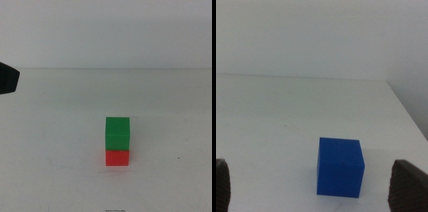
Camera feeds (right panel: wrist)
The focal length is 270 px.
**Give your best guess for how wide the blue cube at (339, 167) is. (Unit: centimeters) Roughly is fine. Leave out the unit.**
5

**Could you estimate how far the blue cube at (339, 167) is from the camera? (Unit: centimeters) Roughly is fine. Leave out the unit.**
29

